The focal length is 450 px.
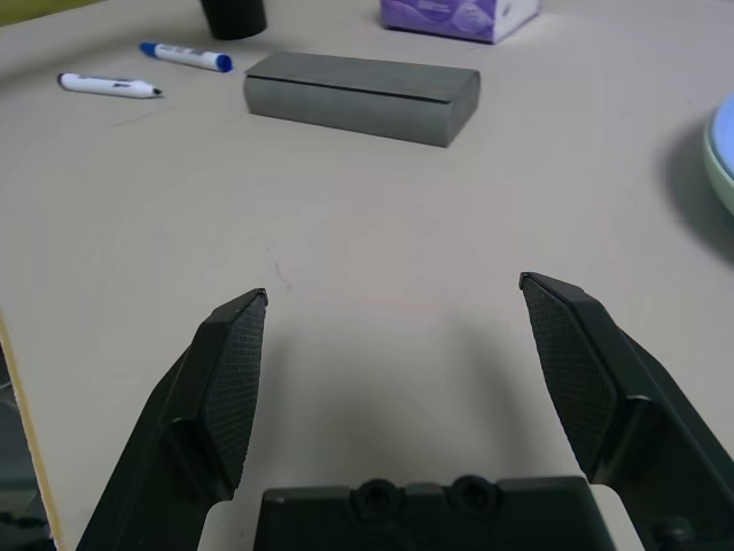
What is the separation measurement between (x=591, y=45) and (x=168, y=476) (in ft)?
1.39

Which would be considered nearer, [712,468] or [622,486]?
[712,468]

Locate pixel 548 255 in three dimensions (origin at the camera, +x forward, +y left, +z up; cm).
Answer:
(20.1, -8.4, 0.8)

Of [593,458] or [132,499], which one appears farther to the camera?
[593,458]

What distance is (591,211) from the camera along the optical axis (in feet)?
0.72

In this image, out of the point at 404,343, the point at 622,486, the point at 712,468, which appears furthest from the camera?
the point at 404,343

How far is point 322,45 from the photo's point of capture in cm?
42.5

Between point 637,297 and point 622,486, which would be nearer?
point 622,486

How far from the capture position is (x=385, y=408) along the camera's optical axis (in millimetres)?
156

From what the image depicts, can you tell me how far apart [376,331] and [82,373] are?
0.12 metres

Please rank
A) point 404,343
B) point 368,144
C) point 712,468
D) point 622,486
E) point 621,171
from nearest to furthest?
1. point 712,468
2. point 622,486
3. point 404,343
4. point 621,171
5. point 368,144

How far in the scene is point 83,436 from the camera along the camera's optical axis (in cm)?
16.0

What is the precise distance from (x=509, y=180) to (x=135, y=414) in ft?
0.68

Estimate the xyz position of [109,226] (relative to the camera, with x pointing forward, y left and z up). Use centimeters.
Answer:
(25.1, 14.0, 2.7)

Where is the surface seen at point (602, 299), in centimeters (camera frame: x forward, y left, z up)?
(18.0, -9.7, -1.0)

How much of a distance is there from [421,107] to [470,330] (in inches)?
5.84

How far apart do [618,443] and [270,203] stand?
0.21 metres

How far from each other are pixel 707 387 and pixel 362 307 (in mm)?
124

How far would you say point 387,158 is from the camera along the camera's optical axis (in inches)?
10.67

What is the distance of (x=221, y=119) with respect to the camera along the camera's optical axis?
0.33 meters

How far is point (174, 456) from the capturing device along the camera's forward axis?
0.08 m

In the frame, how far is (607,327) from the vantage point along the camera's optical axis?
3.69 inches

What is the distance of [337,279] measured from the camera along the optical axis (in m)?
0.20
